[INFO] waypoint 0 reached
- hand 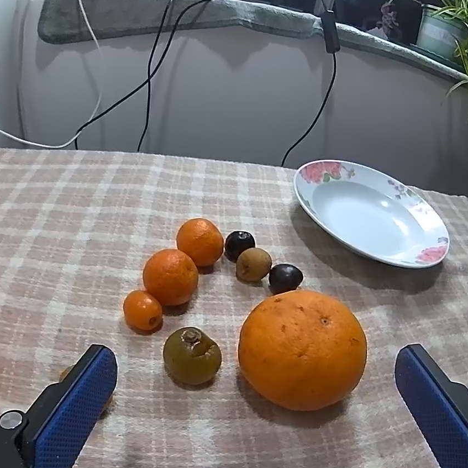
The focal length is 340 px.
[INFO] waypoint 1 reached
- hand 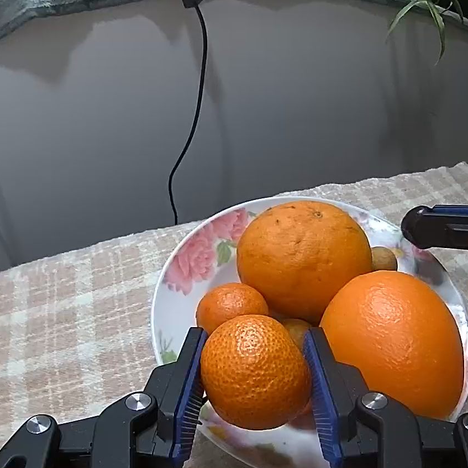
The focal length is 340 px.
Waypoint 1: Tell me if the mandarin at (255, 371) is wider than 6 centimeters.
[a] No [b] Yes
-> [a]
